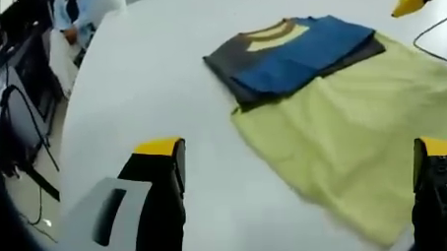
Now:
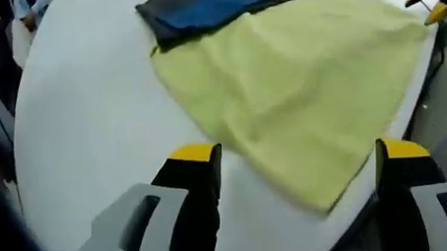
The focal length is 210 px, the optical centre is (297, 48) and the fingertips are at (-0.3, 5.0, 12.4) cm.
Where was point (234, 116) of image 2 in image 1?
[323, 177]
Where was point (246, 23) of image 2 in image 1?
[319, 87]
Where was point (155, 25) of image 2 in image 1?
[231, 84]
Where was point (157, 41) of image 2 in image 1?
[237, 102]
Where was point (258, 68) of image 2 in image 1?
[337, 133]
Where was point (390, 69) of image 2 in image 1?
[441, 129]
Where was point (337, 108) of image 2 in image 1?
[400, 167]
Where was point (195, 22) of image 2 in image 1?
[273, 86]
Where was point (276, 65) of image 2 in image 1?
[352, 131]
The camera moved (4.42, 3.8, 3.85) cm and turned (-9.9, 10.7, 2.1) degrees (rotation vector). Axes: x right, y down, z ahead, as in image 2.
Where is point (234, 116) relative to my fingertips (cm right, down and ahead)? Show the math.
Same point in image 1: (323, 177)
Lens distortion: too large to triangulate
Estimated depth ≈ 16.1 cm
Right of the camera ≈ -5.2 cm
Down from the camera ≈ 5.7 cm
From the fingertips = (right, down, depth) - fingertips = (-5.2, 5.7, 16.1) - (-0.3, 5.0, 12.4) = (-4.9, 0.7, 3.7) cm
Between the fingers? no
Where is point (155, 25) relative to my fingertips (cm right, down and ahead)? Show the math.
Same point in image 1: (231, 84)
Lens distortion: too large to triangulate
Estimated depth ≈ 23.6 cm
Right of the camera ≈ -19.3 cm
Down from the camera ≈ -3.1 cm
From the fingertips = (right, down, depth) - fingertips = (-19.3, -3.1, 23.6) - (-0.3, 5.0, 12.4) = (-19.0, -8.1, 11.2) cm
Between the fingers? no
